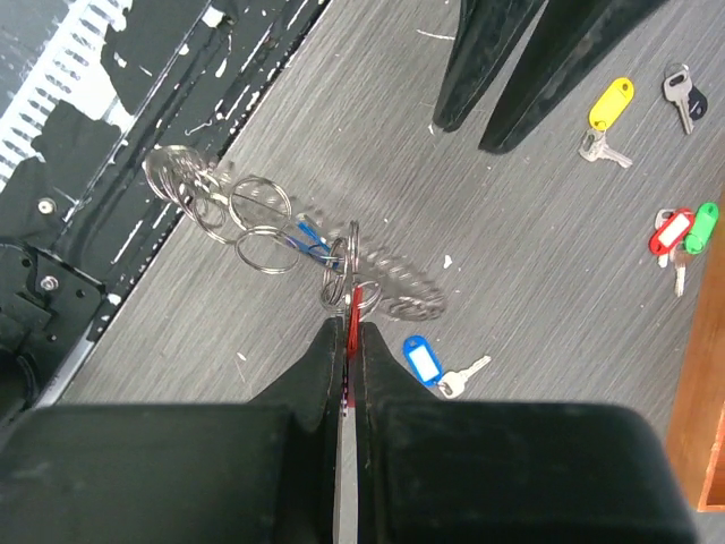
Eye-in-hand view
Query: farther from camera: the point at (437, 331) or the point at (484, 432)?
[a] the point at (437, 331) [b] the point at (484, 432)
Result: a
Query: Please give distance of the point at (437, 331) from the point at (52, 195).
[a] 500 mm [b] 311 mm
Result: b
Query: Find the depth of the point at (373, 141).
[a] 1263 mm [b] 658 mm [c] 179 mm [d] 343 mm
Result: d
